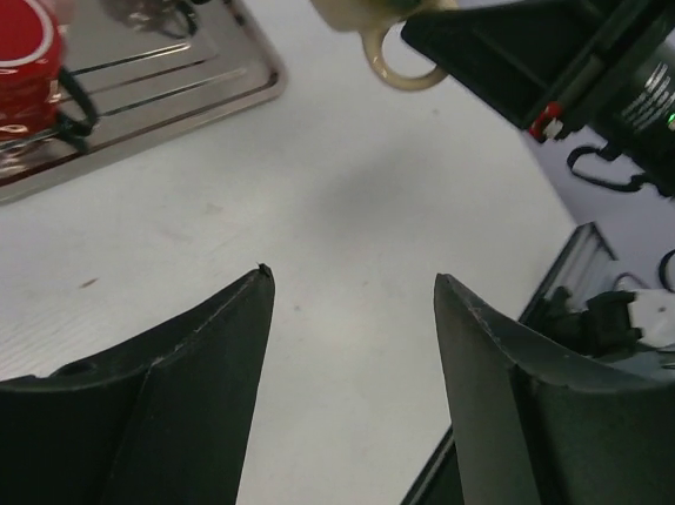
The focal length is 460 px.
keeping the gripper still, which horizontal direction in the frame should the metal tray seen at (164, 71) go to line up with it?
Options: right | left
right
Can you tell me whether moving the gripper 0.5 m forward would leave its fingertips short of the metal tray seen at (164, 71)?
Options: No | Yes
No
